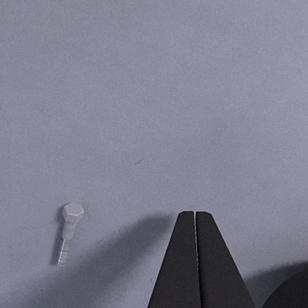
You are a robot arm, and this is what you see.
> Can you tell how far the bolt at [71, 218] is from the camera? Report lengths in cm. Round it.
13 centimeters
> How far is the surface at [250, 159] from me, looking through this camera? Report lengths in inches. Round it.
5 inches
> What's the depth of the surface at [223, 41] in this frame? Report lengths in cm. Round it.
10 centimeters
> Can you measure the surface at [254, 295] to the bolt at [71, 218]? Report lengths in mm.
89 millimeters
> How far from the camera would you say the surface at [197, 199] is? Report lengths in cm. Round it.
13 centimeters
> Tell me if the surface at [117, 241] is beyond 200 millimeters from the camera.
No
